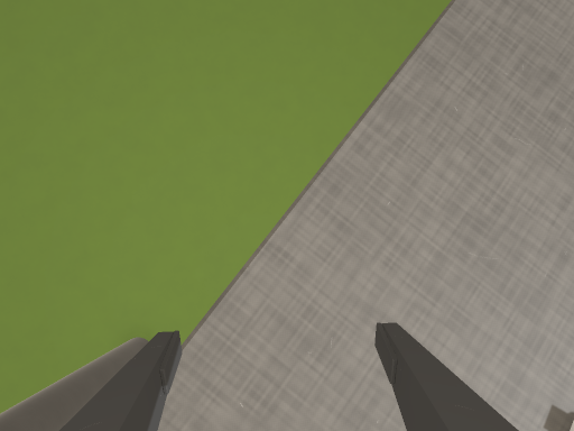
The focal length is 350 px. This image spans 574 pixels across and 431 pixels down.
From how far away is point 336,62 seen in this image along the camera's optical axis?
4.053 ft

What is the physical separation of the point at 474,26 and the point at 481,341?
0.574 feet

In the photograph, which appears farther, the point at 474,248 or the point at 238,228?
the point at 238,228

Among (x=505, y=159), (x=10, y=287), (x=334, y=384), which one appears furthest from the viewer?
(x=10, y=287)

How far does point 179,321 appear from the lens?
106.2 cm

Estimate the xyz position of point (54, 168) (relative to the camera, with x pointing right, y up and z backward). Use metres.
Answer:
(-0.734, 0.147, -1.096)

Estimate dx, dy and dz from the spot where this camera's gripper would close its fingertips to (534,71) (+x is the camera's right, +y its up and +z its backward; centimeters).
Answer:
(14.5, 12.9, -6.8)

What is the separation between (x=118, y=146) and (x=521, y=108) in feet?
3.81

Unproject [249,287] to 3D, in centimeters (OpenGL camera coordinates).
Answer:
(-1.8, -3.5, -16.8)

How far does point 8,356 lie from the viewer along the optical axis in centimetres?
100.7

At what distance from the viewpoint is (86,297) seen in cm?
104.9

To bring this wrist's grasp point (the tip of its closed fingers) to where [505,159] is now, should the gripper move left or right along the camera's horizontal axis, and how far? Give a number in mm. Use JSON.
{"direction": "right", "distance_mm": 122}

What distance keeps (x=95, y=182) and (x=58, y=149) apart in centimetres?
15.9

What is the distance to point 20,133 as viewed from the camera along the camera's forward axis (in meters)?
1.10

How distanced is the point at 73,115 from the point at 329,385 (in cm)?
126.4

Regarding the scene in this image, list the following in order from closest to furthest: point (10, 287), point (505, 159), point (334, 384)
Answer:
point (334, 384) < point (505, 159) < point (10, 287)

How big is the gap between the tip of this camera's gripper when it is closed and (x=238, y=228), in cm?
99.9

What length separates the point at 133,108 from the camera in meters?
1.15

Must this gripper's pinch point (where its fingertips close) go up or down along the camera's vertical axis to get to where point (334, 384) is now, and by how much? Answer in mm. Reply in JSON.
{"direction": "down", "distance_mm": 34}

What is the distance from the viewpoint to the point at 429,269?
17.7cm

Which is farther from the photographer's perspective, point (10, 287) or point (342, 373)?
point (10, 287)

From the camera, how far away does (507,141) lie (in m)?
0.19

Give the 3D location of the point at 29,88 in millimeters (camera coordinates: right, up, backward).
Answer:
(-835, 413, -1127)

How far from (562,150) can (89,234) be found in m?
1.17

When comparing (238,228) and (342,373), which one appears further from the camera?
(238,228)

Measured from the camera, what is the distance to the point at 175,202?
43.84 inches

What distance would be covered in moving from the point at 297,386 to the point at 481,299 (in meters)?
0.10
